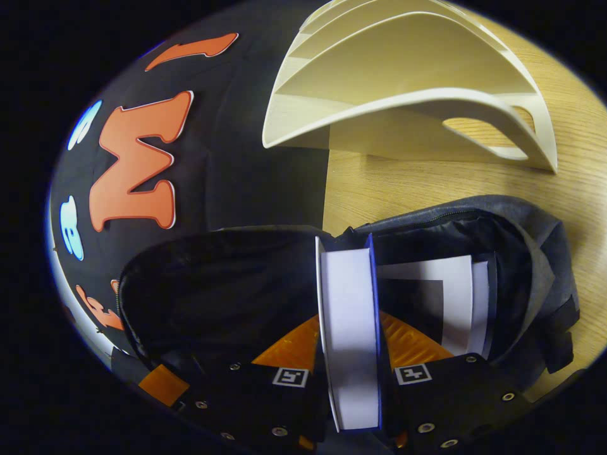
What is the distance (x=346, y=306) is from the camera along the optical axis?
11.1cm

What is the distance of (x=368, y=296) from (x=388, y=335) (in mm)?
31

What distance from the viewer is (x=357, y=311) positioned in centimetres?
10.8

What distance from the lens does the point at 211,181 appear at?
0.41 metres

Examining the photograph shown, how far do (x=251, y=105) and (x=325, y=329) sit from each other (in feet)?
1.63

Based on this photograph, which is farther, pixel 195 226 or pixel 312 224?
pixel 312 224

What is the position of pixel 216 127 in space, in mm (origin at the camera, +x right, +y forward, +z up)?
(-206, 371, 248)

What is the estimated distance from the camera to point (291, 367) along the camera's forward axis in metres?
0.07

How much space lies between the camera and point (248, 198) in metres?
0.45

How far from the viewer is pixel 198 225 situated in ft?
1.38

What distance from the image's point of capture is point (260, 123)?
407 mm

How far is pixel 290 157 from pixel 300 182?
0.08 meters

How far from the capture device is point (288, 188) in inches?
19.20

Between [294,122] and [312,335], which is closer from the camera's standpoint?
[312,335]

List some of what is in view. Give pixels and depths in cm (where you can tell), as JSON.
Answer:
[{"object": "blue book", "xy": [348, 328], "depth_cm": 10.5}, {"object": "open bag", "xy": [527, 253]}, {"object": "white shelf", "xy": [406, 82]}]

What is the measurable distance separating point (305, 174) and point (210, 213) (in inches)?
9.90

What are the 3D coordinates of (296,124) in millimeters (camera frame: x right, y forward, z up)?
(-13, 195, 126)

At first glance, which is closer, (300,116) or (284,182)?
(300,116)
